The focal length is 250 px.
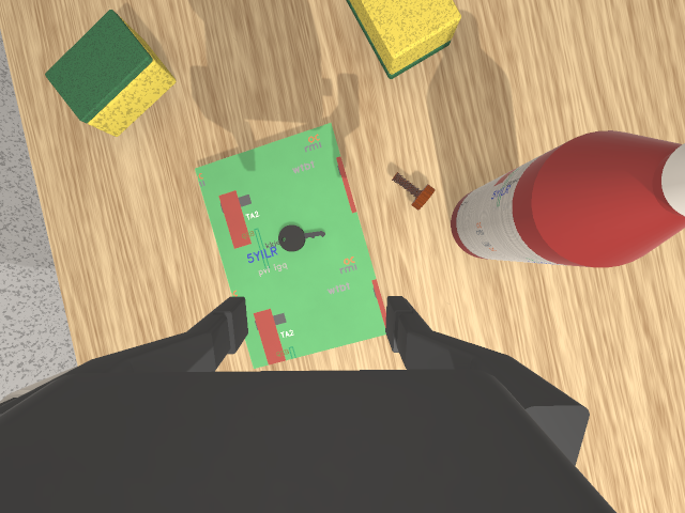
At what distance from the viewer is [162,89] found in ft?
0.840

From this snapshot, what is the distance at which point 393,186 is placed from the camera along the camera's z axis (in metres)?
0.248

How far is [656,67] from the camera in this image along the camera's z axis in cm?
22.7

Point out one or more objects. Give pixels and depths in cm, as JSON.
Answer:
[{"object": "sponge", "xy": [406, 29], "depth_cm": 21.4}, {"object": "book", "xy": [309, 278], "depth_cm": 24.4}, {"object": "bolt", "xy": [420, 195], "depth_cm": 22.4}, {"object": "key", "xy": [295, 237], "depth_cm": 24.0}, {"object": "bottle", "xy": [579, 203], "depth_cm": 11.3}]

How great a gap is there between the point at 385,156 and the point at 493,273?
0.517ft

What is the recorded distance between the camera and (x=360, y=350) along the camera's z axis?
256 millimetres

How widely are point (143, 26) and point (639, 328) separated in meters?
0.586

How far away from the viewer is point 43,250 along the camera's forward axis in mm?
460

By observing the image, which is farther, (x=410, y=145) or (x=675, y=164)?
(x=410, y=145)

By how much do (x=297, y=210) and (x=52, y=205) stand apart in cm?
28.2

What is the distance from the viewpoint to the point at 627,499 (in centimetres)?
24.0

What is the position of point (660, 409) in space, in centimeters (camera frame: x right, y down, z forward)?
(30.4, 14.7, 23.6)

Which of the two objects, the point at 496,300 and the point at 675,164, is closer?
the point at 675,164

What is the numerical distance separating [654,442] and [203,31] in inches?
23.93

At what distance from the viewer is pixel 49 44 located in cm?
27.1

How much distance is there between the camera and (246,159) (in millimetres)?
246

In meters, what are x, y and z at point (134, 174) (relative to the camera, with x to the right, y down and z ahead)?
(-0.226, -0.089, 0.268)

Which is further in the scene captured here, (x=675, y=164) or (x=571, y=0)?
(x=571, y=0)
